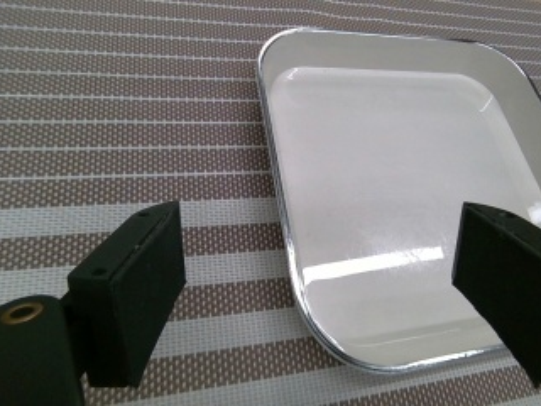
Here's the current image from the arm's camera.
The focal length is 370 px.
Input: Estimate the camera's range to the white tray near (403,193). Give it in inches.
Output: 6.6 inches
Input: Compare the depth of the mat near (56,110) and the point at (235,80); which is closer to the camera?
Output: The mat near (56,110)
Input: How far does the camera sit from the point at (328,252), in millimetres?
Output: 148 millimetres
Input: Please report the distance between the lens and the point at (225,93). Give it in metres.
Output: 0.172 metres
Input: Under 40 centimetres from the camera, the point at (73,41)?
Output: Yes
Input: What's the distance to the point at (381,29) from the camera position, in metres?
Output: 0.213 metres
